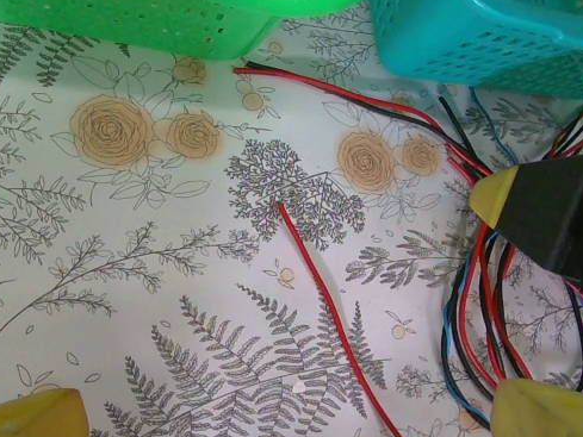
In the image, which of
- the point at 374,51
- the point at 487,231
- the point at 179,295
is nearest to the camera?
the point at 179,295

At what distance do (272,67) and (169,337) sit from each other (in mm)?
166

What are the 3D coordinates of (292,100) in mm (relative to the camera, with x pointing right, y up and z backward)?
(1, 70, -282)

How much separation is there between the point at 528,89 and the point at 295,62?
6.98 inches

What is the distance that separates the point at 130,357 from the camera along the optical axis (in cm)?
20.8

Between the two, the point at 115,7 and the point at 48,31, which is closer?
the point at 115,7

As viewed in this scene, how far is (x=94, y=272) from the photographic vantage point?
0.699 feet

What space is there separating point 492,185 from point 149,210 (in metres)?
0.18

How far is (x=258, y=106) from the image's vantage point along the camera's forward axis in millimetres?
272

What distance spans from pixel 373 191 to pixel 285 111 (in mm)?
71

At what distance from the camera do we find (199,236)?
0.24 m

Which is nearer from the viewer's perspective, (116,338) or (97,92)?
(116,338)

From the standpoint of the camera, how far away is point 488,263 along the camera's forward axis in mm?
293

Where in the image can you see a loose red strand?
(340, 328)

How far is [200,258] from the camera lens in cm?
23.3

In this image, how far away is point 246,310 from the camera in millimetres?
234

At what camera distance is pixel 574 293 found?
322mm

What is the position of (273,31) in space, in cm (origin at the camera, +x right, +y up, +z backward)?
(-1.1, 11.6, -29.1)
